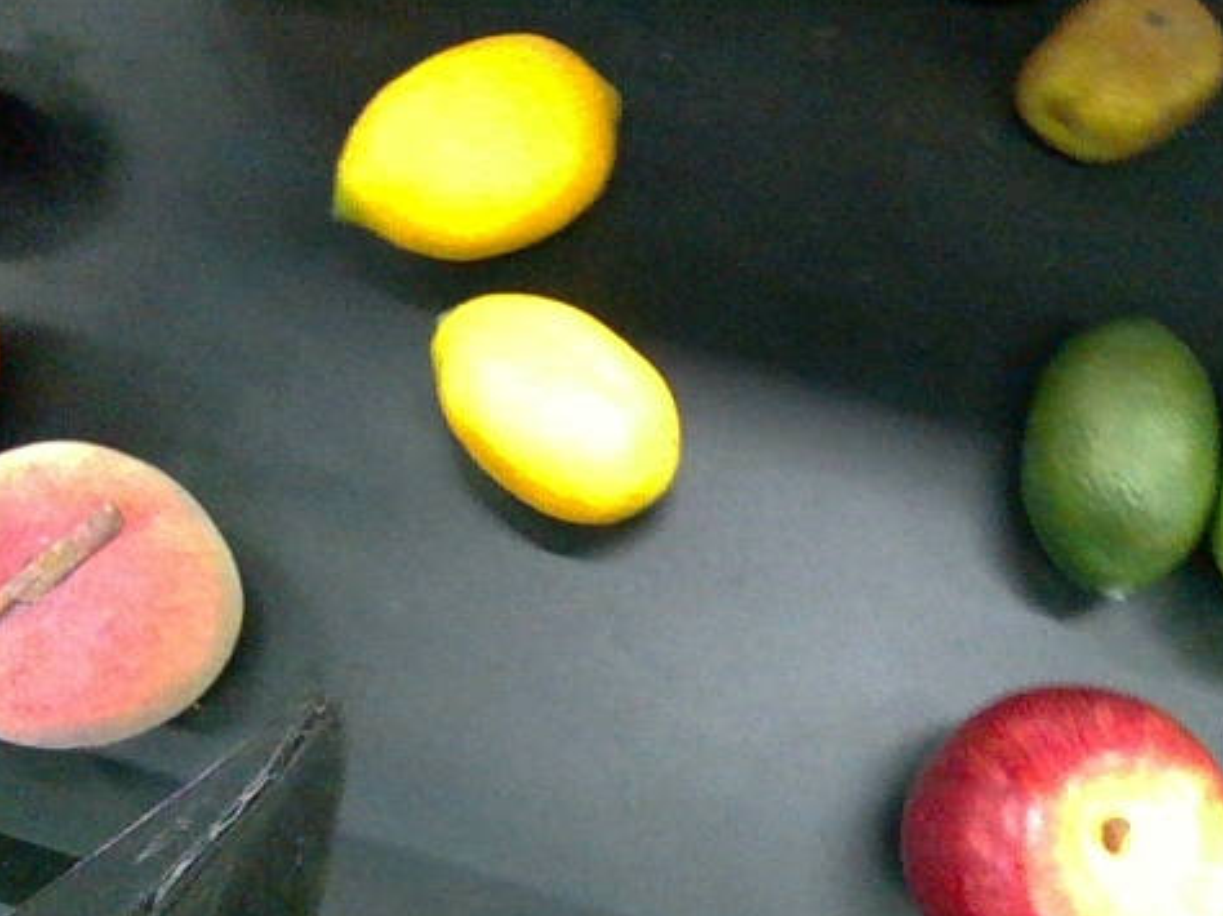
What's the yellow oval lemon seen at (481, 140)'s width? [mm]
To grasp the yellow oval lemon seen at (481, 140), the gripper must open about 74 millimetres.
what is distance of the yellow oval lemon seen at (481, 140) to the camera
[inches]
Relative to the camera, the yellow oval lemon seen at (481, 140) sits at a depth of 12.1 inches.
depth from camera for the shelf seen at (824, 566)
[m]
From the viewpoint of this photo, the shelf seen at (824, 566) is 0.325 metres away.
